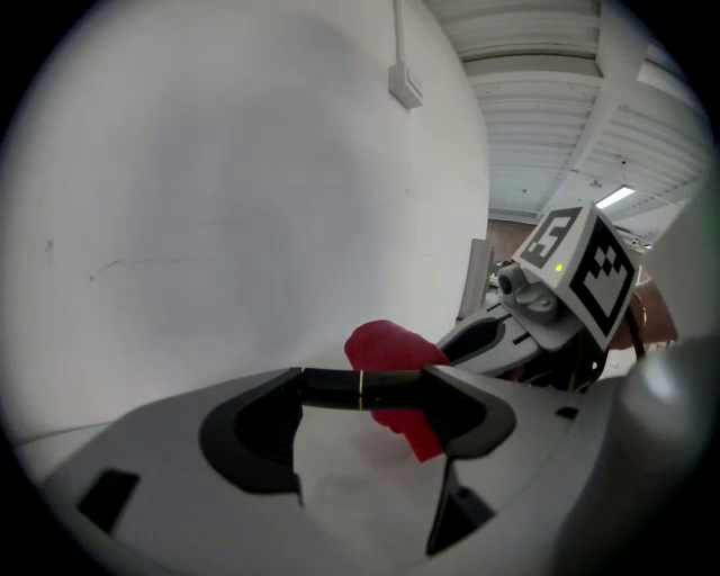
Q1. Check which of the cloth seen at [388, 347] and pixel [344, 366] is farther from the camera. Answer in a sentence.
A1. It would be pixel [344, 366].

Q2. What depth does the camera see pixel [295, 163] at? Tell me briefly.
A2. Around 176 millimeters.

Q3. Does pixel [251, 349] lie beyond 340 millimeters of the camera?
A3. no

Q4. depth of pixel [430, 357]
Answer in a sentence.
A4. Its depth is about 132 millimeters.

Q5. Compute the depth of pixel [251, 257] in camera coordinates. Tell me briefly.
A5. About 174 millimeters.

